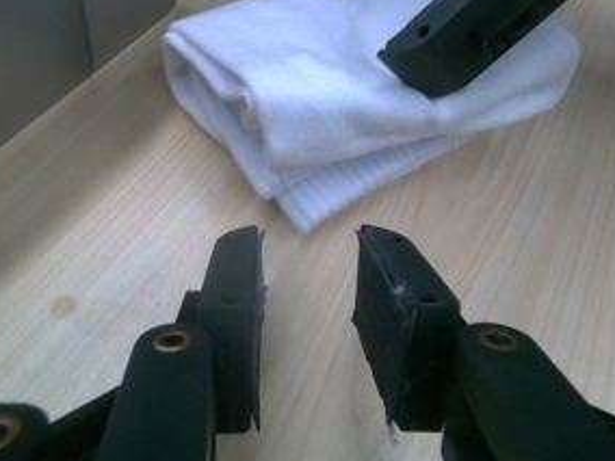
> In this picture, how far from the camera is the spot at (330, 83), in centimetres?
The depth is 10.7 centimetres.
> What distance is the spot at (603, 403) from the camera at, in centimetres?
Its depth is about 14.5 centimetres.
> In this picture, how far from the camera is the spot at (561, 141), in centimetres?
Maybe 19.8 centimetres.
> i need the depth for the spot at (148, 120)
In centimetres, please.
Approximately 15.4 centimetres.
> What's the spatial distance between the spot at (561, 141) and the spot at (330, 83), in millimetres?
Best guess: 133 millimetres.
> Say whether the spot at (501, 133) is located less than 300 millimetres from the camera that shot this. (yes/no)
yes
